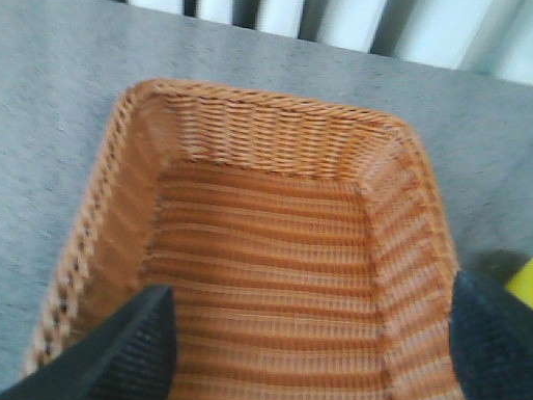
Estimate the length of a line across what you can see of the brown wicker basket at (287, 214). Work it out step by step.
Actual span ≈ 24.5 cm
Edges: (58, 267), (455, 267)
Span in the image = 455 - 58 = 397 px
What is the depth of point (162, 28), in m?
0.557
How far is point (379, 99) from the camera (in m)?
0.580
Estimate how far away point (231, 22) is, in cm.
60.2
